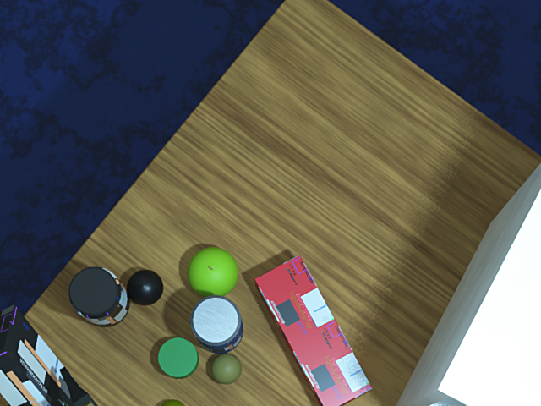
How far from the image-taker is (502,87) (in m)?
2.546

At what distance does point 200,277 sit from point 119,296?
119mm

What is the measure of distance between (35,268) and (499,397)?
1424mm

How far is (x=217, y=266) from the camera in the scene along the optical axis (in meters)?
1.723

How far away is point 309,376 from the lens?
5.523ft

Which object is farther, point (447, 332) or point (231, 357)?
point (231, 357)

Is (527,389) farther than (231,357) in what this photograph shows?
No

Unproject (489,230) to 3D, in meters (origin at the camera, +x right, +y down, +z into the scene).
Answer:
(0.298, 0.037, 1.728)

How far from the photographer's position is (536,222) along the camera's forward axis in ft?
4.136

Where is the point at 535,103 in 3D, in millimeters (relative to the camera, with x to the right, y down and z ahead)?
(529, -198, 2539)

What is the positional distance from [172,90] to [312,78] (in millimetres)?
753

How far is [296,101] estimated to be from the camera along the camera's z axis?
1838 mm

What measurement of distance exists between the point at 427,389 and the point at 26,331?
49.2cm

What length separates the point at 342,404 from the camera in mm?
1688

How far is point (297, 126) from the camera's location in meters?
1.830

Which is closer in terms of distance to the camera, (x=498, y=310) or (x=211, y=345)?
(x=498, y=310)

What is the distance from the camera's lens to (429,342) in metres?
1.732
